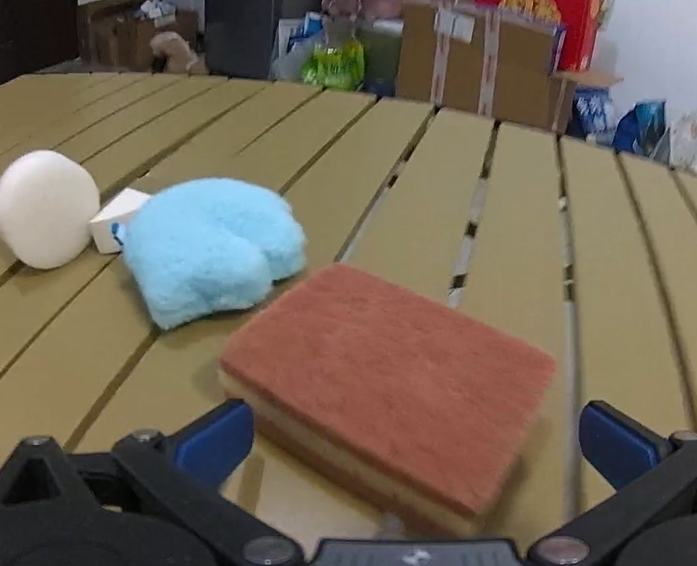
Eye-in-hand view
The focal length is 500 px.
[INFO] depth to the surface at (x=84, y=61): 277.1 centimetres
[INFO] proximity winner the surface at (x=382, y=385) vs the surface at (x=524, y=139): the surface at (x=382, y=385)
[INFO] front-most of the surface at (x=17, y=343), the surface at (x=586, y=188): the surface at (x=17, y=343)
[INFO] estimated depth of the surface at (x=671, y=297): 25.0 centimetres
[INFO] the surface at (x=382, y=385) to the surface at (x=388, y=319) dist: 2.3 centimetres
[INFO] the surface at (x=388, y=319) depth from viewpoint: 16.7 centimetres
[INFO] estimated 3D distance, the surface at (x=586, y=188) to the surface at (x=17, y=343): 39.4 centimetres
